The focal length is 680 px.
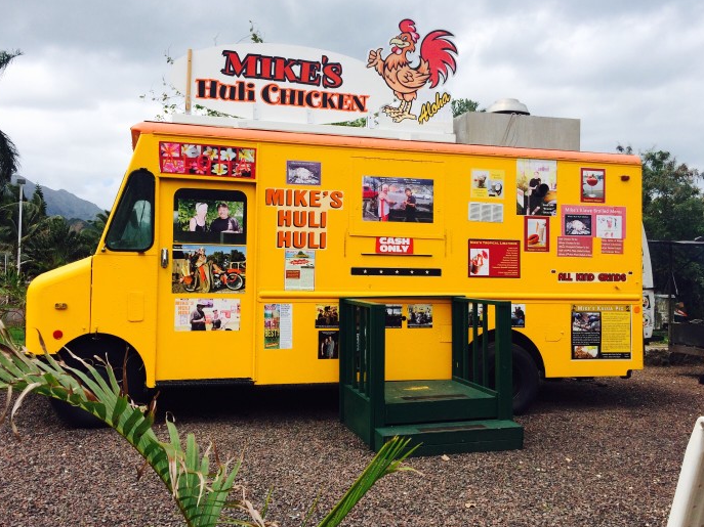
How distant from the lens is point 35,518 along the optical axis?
12.8ft

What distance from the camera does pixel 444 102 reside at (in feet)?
23.9

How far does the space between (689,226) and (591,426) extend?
15.8m

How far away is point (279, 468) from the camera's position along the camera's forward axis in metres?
4.94

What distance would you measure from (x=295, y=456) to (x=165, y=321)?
172cm

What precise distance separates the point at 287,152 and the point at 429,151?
1381 millimetres

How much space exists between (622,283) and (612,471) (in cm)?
254

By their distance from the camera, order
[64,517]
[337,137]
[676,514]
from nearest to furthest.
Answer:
[676,514]
[64,517]
[337,137]

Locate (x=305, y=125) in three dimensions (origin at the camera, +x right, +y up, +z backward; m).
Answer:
(-0.45, 1.36, -6.68)

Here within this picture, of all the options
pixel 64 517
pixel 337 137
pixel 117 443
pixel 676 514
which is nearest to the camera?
pixel 676 514

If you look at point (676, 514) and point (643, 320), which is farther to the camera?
point (643, 320)

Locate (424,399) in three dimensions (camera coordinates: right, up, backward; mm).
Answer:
(600, -1125, -5680)

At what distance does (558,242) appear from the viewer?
6850 millimetres

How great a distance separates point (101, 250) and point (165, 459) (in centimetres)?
437

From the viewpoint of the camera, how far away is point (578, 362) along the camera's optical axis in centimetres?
686

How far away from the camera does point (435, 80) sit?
297 inches

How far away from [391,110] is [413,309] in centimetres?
223

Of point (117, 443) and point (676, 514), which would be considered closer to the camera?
point (676, 514)

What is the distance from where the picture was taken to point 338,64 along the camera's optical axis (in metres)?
7.21

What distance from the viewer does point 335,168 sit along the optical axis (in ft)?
21.0

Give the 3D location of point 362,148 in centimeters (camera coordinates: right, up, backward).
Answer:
(10, 108, -645)

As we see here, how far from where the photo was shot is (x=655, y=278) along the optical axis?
15.2 m

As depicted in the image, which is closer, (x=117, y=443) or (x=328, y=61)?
(x=117, y=443)
